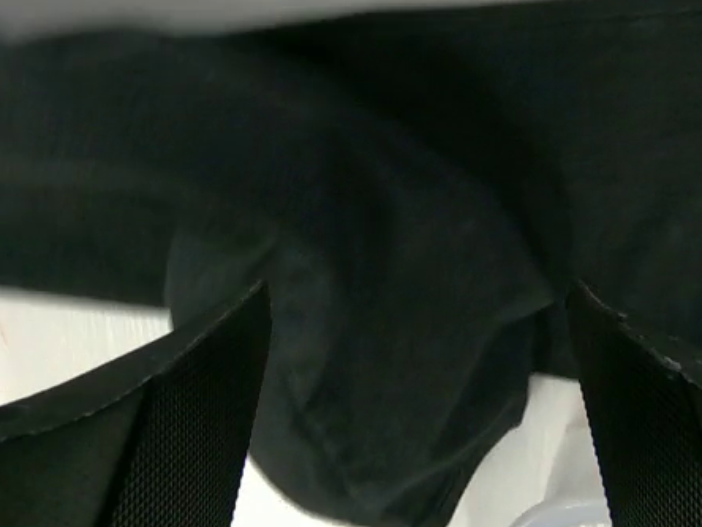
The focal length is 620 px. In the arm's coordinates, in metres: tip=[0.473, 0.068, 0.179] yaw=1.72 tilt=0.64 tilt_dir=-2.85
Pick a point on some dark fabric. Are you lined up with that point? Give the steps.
Dark fabric: at (418, 170)
Spot straight below the gripper: (444, 202)
Gap right in the image ≈ -0.010 m
Gap up in the image ≈ 0.013 m
Image right, in the arm's axes = (cos(yaw), sin(yaw)) = (cos(1.72), sin(1.72)) = (-0.149, 0.989)
Image up, in the arm's axes = (-sin(yaw), cos(yaw)) = (-0.989, -0.149)
Move = gap right × image right + gap up × image up = -0.010 × (-0.149, 0.989) + 0.013 × (-0.989, -0.149) = (-0.011, -0.012) m
Target = tip + move = (0.473, 0.068) + (-0.011, -0.012) = (0.462, 0.056) m
Length of the move = √((-0.011)² + (-0.012)²) = 0.016 m
Lined up (within 0.02 m)? 0.016 < 0.02, so yes
